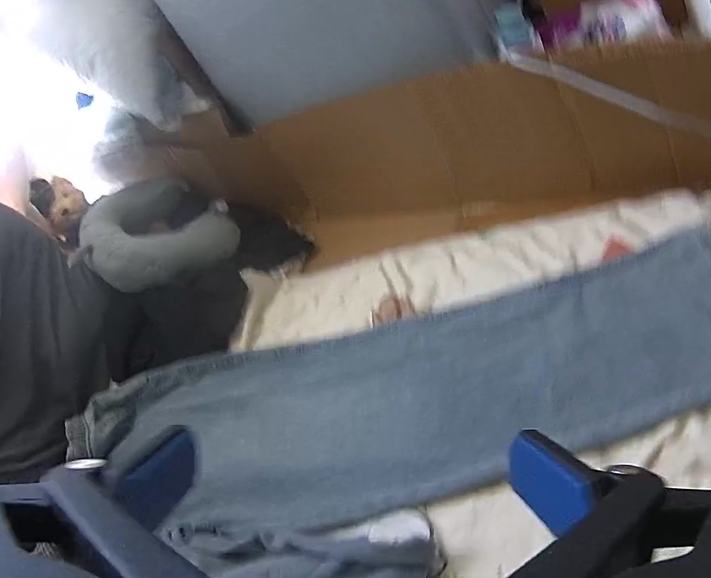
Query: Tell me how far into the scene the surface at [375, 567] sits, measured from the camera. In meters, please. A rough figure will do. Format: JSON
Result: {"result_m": 0.45}
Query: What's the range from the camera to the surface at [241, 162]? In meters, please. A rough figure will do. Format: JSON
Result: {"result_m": 0.95}
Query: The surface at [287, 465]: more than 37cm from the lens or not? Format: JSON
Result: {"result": true}
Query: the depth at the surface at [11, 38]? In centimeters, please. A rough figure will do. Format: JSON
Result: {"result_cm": 80}
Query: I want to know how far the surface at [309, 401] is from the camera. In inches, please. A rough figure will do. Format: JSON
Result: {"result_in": 27}
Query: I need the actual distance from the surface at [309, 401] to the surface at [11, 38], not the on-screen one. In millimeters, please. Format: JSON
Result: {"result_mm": 827}
